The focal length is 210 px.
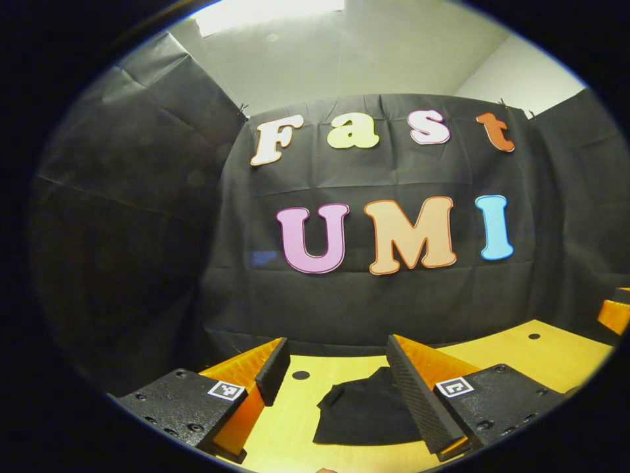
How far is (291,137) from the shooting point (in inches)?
34.48

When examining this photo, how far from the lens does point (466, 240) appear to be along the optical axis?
24.57 inches

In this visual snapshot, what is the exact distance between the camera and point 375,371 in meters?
0.461

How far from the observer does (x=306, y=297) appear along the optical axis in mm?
763

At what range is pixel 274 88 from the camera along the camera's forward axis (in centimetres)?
137.8

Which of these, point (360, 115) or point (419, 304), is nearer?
point (419, 304)

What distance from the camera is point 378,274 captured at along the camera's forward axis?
2.307 ft

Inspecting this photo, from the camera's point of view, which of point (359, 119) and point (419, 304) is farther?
point (359, 119)

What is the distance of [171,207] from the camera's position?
61.0cm

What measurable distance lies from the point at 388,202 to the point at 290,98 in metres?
1.442

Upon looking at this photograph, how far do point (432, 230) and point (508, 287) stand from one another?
1.452 feet

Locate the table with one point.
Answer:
(507, 355)

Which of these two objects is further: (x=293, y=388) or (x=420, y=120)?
(x=420, y=120)

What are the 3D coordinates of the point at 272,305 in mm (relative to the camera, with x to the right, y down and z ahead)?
(-180, 317, 792)

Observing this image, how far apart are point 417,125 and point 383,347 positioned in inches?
42.03

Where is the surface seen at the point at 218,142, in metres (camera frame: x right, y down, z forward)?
(-0.460, -0.487, 0.798)

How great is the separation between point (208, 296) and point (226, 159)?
73.0 cm

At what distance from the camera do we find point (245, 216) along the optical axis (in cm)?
88.0
